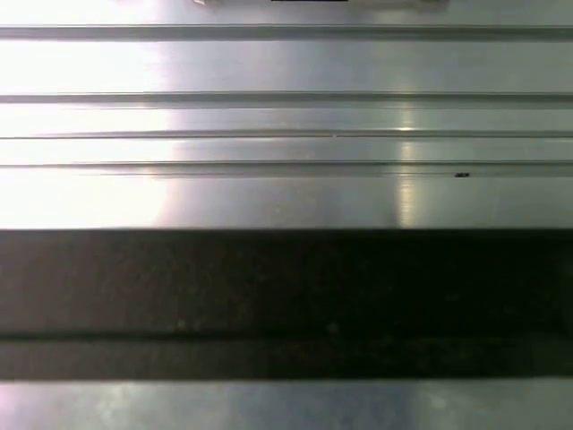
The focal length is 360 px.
1. How far from the camera would you say the point at (219,42) is (centimetres)?
20.4
2. The point at (541,106) from the point at (142,141), distance (centimetres)?
23.7
3. How far does the point at (541,106) lie from the point of view of this shot (centimetres)?
20.9
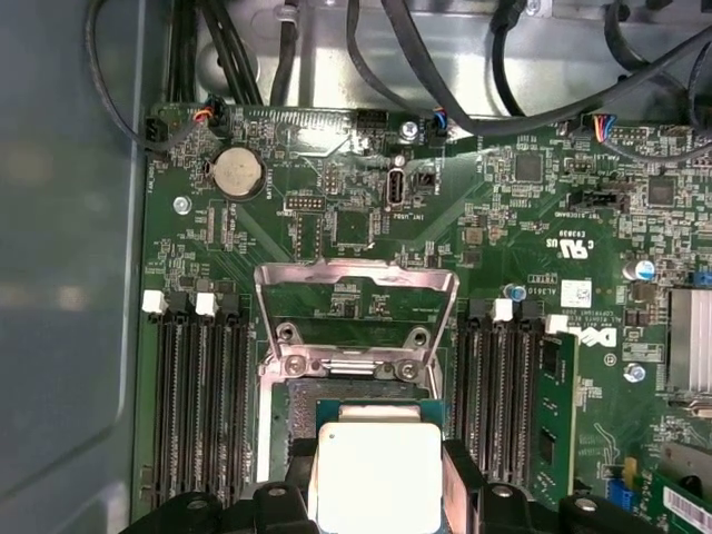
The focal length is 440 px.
4. How far from the camera would you say the green motherboard seen at (500,223) is (centimetres)?
18.8
5. The open cpu socket seen at (292,409) from the metal load plate seen at (357,292), distance (centimetres)?
5.5
6. How far does the open cpu socket seen at (292,409) lie from the point of view of this shot (centimetres)?
18.1
